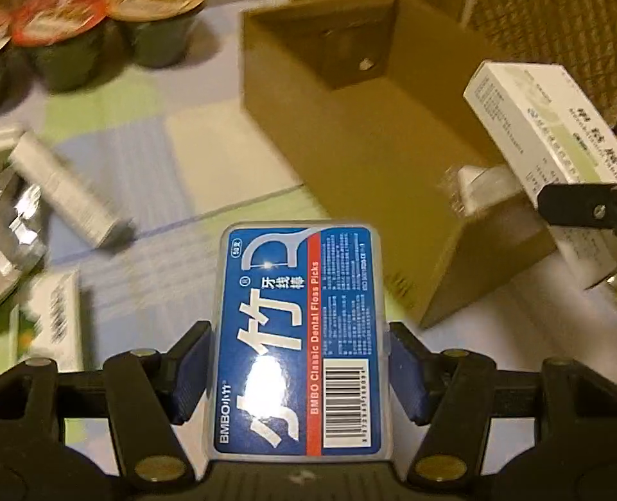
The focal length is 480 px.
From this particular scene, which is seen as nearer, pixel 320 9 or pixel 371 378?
pixel 371 378

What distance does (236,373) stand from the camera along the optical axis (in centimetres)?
13.4

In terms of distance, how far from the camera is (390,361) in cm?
13.5

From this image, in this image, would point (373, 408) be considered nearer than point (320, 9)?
Yes

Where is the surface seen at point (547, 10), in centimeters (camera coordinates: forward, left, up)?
(73.6, -45.0, 44.0)

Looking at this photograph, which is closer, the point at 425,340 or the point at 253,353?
the point at 253,353

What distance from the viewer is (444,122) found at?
550mm

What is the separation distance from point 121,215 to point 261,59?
0.655ft

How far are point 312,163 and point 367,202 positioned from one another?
8.2 centimetres

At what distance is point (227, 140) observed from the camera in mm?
507

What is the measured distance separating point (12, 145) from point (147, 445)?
1.485 ft

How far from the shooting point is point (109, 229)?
0.375m

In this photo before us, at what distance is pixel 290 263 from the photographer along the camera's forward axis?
0.150 metres

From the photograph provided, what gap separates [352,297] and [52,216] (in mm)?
382

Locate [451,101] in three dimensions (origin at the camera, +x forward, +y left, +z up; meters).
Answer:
(0.525, -0.167, 0.172)

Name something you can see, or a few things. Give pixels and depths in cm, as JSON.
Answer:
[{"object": "blue floss-pick case", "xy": [302, 340], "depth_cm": 13.8}, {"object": "cardboard box", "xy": [350, 122], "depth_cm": 33.8}, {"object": "table", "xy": [196, 154], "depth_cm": 49.0}, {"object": "white tablet box", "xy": [546, 141], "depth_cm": 19.9}]

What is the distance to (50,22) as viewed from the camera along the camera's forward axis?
0.497 meters

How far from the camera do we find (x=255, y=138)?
512 mm
